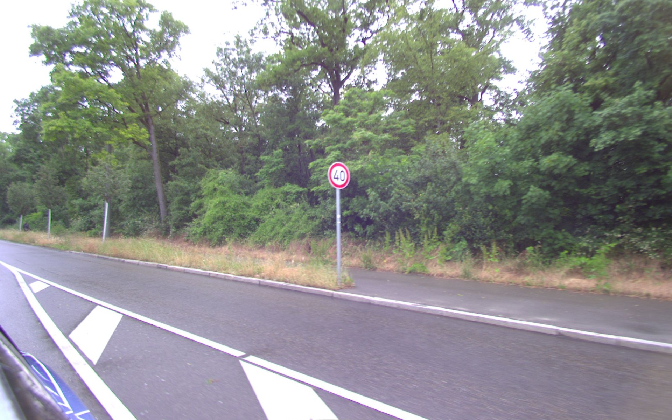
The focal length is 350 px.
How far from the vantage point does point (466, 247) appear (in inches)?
438

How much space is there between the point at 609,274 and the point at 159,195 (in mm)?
27968

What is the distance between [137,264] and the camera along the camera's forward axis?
12.8 m

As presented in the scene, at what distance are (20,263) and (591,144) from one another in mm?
19347

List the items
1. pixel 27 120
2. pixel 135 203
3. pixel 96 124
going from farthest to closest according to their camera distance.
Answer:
pixel 27 120
pixel 135 203
pixel 96 124

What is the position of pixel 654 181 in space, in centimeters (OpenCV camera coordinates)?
(795, -66, 858)

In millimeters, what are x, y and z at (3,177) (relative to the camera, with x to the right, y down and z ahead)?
(-57024, -5307, 60786)

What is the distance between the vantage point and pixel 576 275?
30.1 feet

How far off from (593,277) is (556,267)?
44.3 inches

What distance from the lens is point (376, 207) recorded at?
13.4 m

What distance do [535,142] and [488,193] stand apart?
6.21 feet

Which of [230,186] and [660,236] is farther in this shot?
[230,186]

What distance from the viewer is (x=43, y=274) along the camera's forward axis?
32.3ft

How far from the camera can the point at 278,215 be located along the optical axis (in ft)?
60.2

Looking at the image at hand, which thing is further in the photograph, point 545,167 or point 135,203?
point 135,203

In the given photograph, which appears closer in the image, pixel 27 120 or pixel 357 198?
pixel 357 198

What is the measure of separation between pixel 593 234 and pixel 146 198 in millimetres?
29661

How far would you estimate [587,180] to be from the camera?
10241 millimetres

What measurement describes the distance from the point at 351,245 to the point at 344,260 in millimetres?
1439

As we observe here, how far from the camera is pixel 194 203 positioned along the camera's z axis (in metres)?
22.2

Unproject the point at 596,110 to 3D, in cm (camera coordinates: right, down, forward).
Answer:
(636, -230, 836)

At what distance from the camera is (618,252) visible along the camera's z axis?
9.69 meters

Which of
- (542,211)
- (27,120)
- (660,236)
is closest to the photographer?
(660,236)
